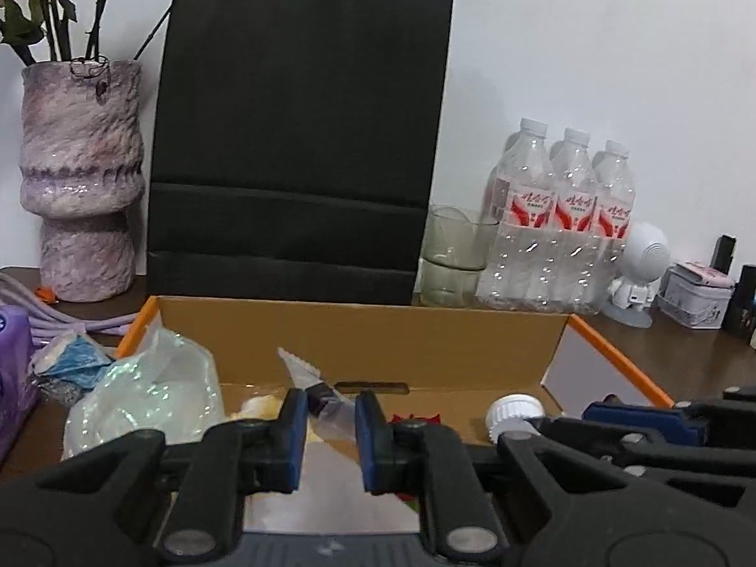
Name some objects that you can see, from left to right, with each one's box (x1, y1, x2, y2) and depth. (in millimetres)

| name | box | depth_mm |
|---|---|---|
| stone flower vase | [20, 61, 144, 303] | 384 |
| crumpled plastic bag | [63, 328, 225, 459] | 171 |
| clear drinking glass | [420, 206, 498, 307] | 517 |
| clear plastic bottle | [477, 120, 556, 308] | 502 |
| white bottle cap | [486, 393, 545, 443] | 297 |
| clear plastic bottle | [549, 128, 599, 311] | 514 |
| clear plastic bottle | [586, 141, 635, 309] | 514 |

